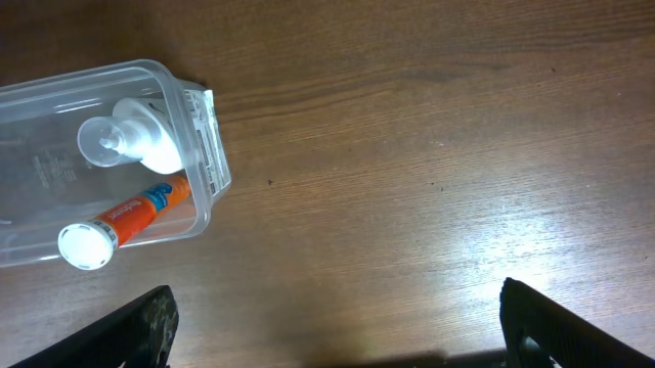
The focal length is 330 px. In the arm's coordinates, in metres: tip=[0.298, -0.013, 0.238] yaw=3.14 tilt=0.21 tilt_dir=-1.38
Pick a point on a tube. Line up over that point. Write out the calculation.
Tube: at (128, 217)
Going straight down, the gripper lands at: (336, 163)
Offset right in the image ~ -0.153 m
Offset up in the image ~ -0.024 m
Image right, in the arm's axes = (cos(yaw), sin(yaw)) = (cos(3.14), sin(3.14)) = (-1.000, 0.002)
Image up, in the arm's axes = (-sin(yaw), cos(yaw)) = (-0.002, -1.000)
Move = offset right * image right + offset up * image up = -0.153 * (-1.000, 0.002) + (-0.024) * (-0.002, -1.000) = (0.153, 0.024) m
New position = tip + move = (0.298, -0.013) + (0.153, 0.024) = (0.451, 0.011) m
Distance to move = sqrt(0.153**2 + 0.024**2) = 0.155 m
Lined up already (within 0.02 m)? 0.155 >= 0.02, so no
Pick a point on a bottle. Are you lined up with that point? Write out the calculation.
Bottle: at (138, 144)
Going straight down, the gripper lands at: (336, 163)
Offset right in the image ~ -0.131 m
Offset up in the image ~ 0.031 m
Image right, in the arm's axes = (cos(yaw), sin(yaw)) = (cos(3.14), sin(3.14)) = (-1.000, 0.002)
Image up, in the arm's axes = (-sin(yaw), cos(yaw)) = (-0.002, -1.000)
Move = offset right * image right + offset up * image up = -0.131 * (-1.000, 0.002) + 0.031 * (-0.002, -1.000) = (0.131, -0.031) m
New position = tip + move = (0.298, -0.013) + (0.131, -0.031) = (0.429, -0.044) m
Distance to move = sqrt(0.131**2 + (-0.031)**2) = 0.135 m
Lined up (within 0.02 m)? 0.135 >= 0.02, so no
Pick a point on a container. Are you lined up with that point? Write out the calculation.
Container: at (61, 174)
Going straight down, the gripper lands at: (336, 163)
Offset right in the image ~ -0.295 m
Offset up in the image ~ -0.015 m
Image right, in the arm's axes = (cos(yaw), sin(yaw)) = (cos(3.14), sin(3.14)) = (-1.000, 0.002)
Image up, in the arm's axes = (-sin(yaw), cos(yaw)) = (-0.002, -1.000)
Move = offset right * image right + offset up * image up = -0.295 * (-1.000, 0.002) + (-0.015) * (-0.002, -1.000) = (0.295, 0.014) m
New position = tip + move = (0.298, -0.013) + (0.295, 0.014) = (0.593, 0.001) m
Distance to move = sqrt(0.295**2 + 0.014**2) = 0.295 m
Lined up (within 0.02 m)? 0.295 >= 0.02, so no
